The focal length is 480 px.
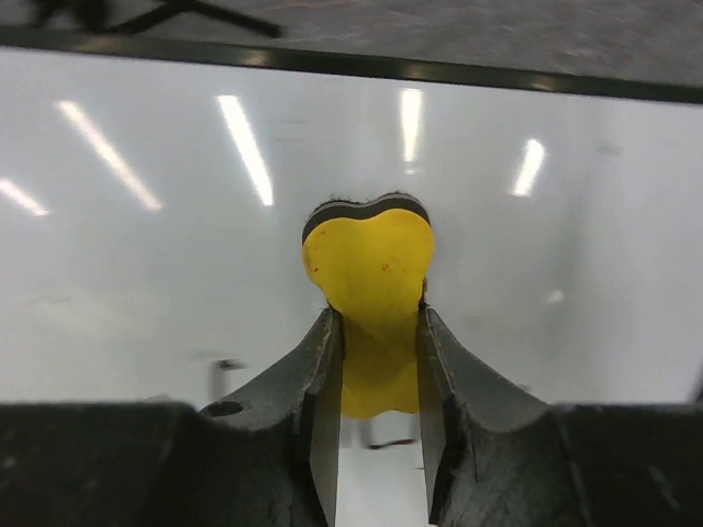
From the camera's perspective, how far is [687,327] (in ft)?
0.53

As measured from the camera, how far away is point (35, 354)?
0.535 feet

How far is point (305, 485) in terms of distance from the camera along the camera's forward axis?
0.228 ft

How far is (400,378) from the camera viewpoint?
14.8 centimetres

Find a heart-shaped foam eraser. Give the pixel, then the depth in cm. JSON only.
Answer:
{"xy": [369, 259], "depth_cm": 13.2}

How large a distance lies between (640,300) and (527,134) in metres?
0.07

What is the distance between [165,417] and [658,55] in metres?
0.43

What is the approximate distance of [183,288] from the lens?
157mm

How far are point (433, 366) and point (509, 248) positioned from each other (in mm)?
69

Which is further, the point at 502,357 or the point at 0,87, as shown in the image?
the point at 502,357

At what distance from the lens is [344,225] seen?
129mm

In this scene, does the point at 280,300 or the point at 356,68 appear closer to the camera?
the point at 356,68

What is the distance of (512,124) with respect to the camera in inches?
5.27

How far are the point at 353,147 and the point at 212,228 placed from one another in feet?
0.16

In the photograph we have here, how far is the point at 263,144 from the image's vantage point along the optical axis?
0.450ft

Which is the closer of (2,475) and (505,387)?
(2,475)

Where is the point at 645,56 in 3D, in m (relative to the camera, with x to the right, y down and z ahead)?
(0.221, -0.156, 0.340)

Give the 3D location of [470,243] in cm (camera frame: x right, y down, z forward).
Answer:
(3.8, -0.7, 15.0)
